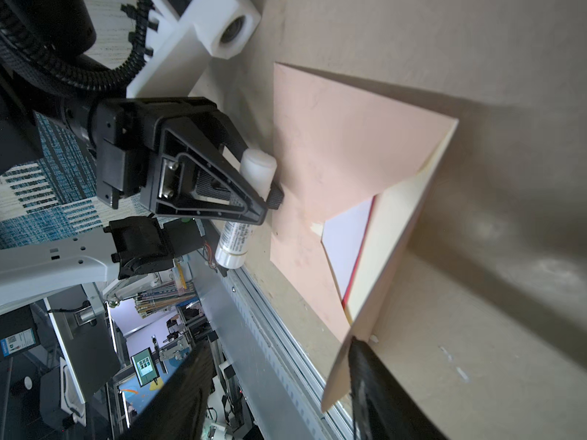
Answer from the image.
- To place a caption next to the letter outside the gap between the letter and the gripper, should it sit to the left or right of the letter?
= right
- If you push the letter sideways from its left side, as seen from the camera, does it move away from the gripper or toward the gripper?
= away from the gripper
